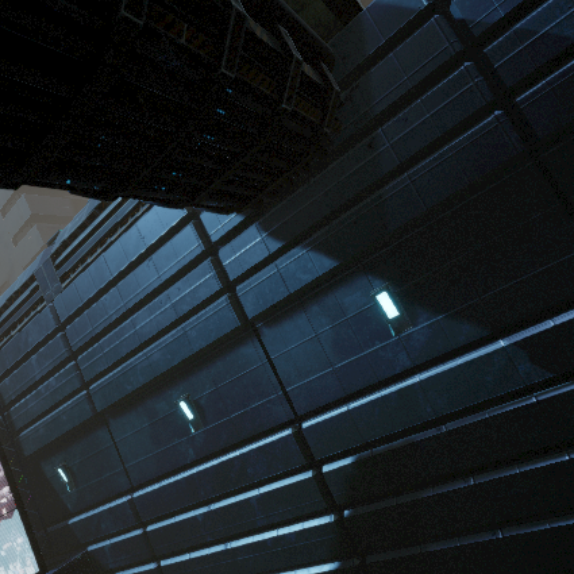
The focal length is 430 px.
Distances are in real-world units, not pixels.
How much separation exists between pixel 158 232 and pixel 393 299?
5778 millimetres

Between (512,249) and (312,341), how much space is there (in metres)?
3.94

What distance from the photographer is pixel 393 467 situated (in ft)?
25.6

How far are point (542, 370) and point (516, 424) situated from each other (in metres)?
0.96

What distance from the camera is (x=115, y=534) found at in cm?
1235

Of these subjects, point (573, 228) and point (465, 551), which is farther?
point (465, 551)

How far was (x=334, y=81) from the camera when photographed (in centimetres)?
718

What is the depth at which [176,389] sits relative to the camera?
10696 millimetres

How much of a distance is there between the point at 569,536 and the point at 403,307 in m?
4.32

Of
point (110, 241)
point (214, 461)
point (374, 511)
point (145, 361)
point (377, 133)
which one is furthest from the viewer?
point (110, 241)

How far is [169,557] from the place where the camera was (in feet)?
36.9

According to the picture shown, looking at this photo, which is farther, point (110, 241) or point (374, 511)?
point (110, 241)

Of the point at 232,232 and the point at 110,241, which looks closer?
the point at 232,232

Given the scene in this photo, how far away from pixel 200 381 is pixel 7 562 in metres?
12.1

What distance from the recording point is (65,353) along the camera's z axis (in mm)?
12509

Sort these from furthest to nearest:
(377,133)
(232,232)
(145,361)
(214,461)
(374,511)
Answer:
(145,361)
(214,461)
(232,232)
(374,511)
(377,133)

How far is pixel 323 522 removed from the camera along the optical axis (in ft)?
28.3

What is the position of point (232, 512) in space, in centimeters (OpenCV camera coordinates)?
(-125, 522, 979)

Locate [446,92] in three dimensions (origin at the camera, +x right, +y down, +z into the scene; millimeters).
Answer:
(2528, -3068, 6968)

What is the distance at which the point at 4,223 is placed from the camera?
39.2 meters

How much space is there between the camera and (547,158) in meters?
6.52

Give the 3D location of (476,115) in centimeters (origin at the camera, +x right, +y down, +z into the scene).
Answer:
(294, -265, 682)

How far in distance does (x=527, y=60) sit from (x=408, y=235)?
3.01 m
